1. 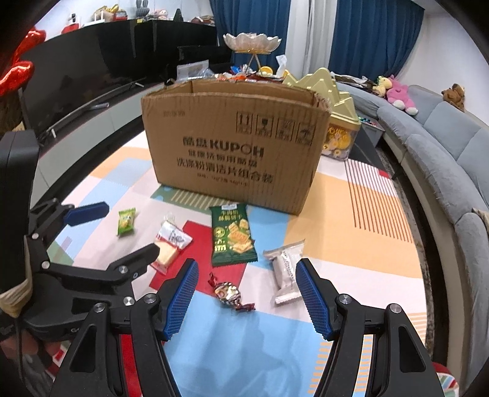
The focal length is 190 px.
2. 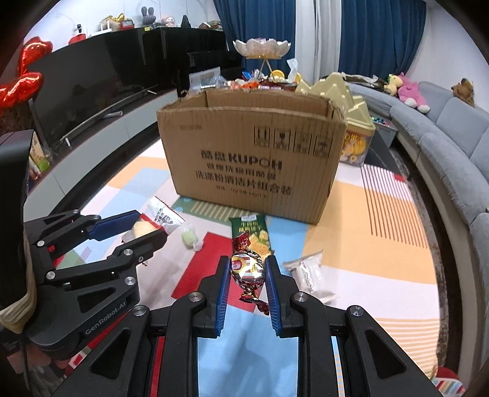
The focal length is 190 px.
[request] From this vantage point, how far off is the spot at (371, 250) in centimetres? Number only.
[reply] 22.5
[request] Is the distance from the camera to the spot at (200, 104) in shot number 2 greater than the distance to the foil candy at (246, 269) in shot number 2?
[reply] Yes
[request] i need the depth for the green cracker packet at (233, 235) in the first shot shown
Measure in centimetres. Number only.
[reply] 22.6
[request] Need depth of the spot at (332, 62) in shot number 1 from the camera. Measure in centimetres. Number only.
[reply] 170.2
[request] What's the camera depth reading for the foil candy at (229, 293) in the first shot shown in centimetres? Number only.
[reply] 17.1
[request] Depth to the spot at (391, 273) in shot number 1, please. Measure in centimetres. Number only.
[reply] 19.9
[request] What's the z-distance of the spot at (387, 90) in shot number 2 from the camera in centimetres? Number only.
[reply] 138.2
